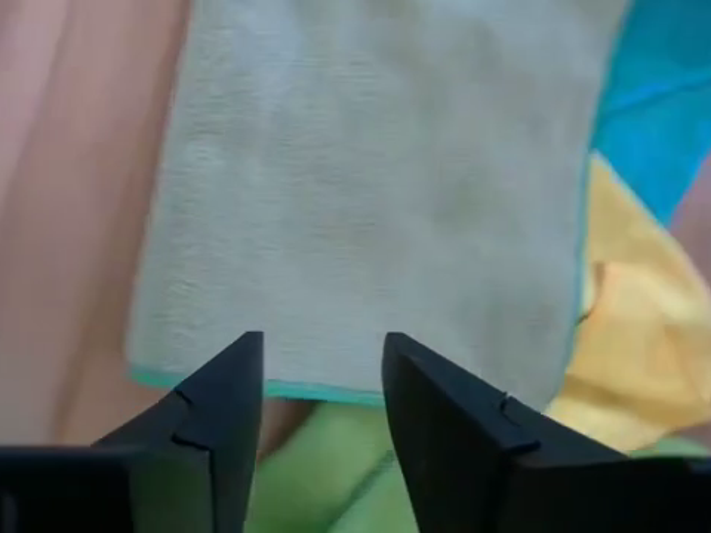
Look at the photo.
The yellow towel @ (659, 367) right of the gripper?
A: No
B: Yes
B: Yes
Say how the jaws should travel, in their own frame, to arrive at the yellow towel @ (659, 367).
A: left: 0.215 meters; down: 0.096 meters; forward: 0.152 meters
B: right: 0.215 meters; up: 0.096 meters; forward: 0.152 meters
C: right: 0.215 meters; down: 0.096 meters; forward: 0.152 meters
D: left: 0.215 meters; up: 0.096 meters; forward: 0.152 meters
C: right: 0.215 meters; down: 0.096 meters; forward: 0.152 meters
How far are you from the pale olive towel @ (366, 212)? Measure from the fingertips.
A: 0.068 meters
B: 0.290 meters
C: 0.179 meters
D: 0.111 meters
D: 0.111 meters
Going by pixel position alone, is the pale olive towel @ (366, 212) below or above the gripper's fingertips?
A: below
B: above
B: above
